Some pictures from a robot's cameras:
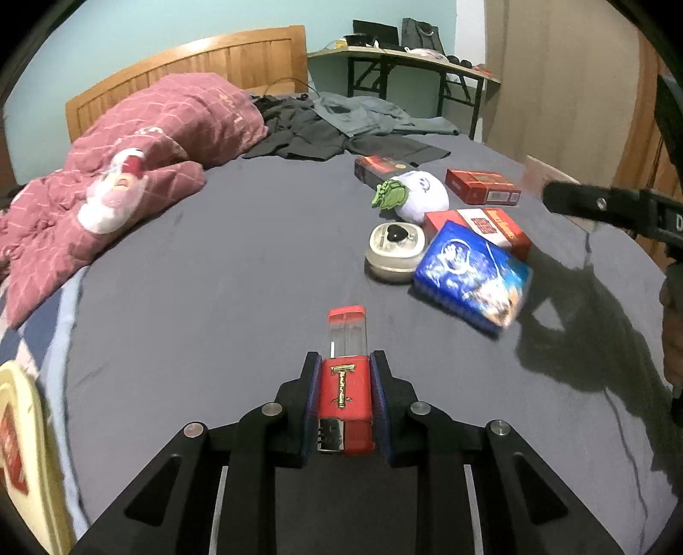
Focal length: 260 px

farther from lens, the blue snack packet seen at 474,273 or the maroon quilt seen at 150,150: the maroon quilt
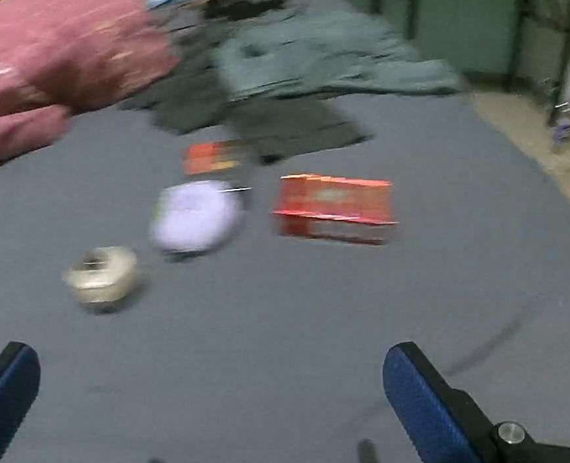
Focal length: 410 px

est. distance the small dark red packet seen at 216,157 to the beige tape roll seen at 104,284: 17.0 cm
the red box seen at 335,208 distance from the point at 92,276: 18.4 cm
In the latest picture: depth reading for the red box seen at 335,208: 30.8 cm
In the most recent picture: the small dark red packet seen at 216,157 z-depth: 37.2 cm
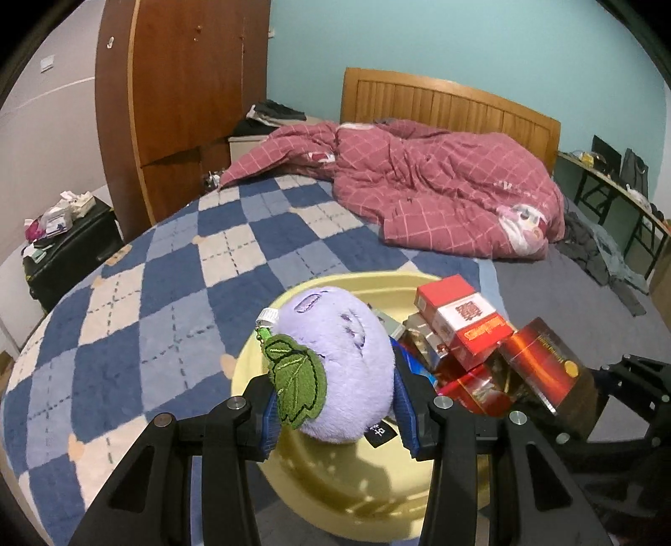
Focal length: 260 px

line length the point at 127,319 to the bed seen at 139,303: 3.3 cm
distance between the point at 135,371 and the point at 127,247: 31.1 cm
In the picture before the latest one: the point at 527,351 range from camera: 23.0 cm
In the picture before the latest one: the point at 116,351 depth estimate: 24.1 cm
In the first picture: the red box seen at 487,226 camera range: 20.7 cm
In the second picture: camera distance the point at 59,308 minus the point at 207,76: -23.7 cm
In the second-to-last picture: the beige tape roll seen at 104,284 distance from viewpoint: 25.1 cm
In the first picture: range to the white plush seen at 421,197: 22.8 cm
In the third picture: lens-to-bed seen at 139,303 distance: 28.5 cm
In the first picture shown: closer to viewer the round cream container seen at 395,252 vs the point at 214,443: the point at 214,443
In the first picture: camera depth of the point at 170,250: 22.7 cm
